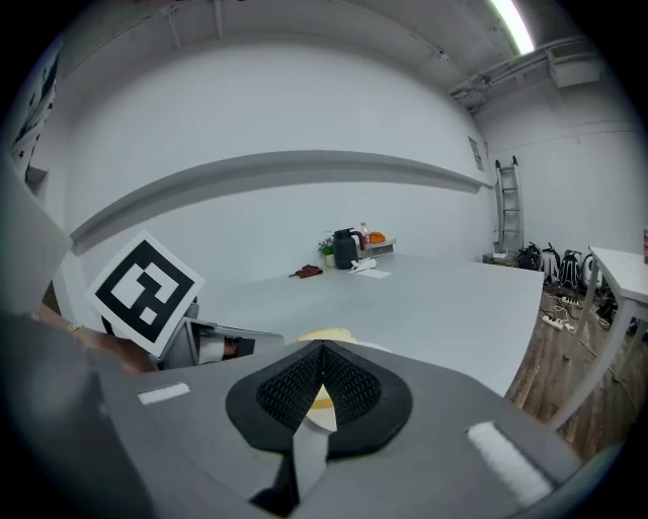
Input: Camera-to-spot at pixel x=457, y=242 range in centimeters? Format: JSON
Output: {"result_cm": 153.3}
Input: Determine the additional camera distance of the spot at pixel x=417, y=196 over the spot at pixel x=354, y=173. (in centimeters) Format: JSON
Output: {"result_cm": 21.2}
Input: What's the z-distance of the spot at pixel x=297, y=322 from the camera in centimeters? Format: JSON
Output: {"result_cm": 38.3}
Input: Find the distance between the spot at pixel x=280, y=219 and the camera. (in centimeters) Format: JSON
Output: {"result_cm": 92.9}
